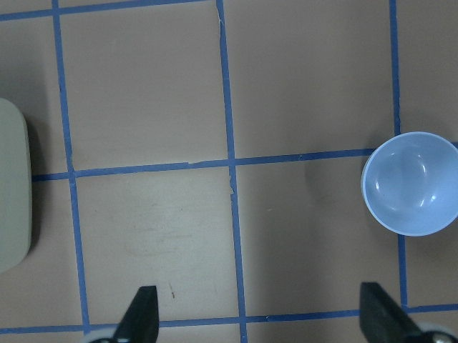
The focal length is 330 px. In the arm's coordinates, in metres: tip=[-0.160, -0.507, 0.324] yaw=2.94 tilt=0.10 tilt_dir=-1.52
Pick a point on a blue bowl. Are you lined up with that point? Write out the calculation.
Blue bowl: pixel (409, 179)
Where the gripper would land: (247, 208)
Gap right in the picture ≈ 0.232 m
Gap up in the picture ≈ 0.040 m
Picture right, in the arm's axes = (cos(yaw), sin(yaw)) = (cos(2.94), sin(2.94)) = (-0.980, 0.200)
Picture up, in the arm's axes = (-sin(yaw), cos(yaw)) = (-0.200, -0.980)
Move = gap right × picture right + gap up × picture up = 0.232 × (-0.980, 0.200) + 0.040 × (-0.200, -0.980) = (-0.235, 0.007) m
Goal = tip + move = (-0.160, -0.507) + (-0.235, 0.007) = (-0.395, -0.500) m
Length of the move = √((-0.235)² + 0.007²) = 0.235 m
Lined up (within 0.02 m)? 0.235 ≥ 0.02, so no
